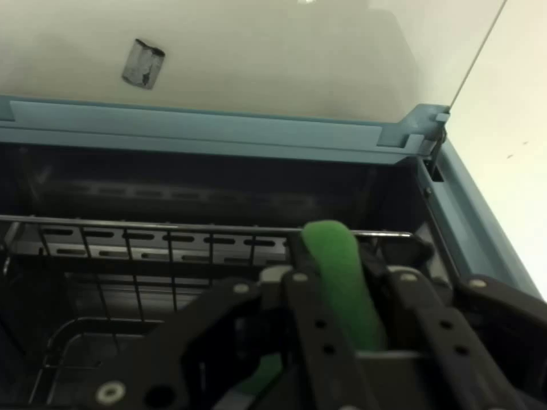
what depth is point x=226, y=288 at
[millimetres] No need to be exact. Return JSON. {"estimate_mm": 122}
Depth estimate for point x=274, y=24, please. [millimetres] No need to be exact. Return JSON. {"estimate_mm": 226}
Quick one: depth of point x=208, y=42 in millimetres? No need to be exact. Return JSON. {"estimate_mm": 231}
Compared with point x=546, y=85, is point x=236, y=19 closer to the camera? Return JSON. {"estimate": true}
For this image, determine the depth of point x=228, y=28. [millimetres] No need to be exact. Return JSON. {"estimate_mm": 226}
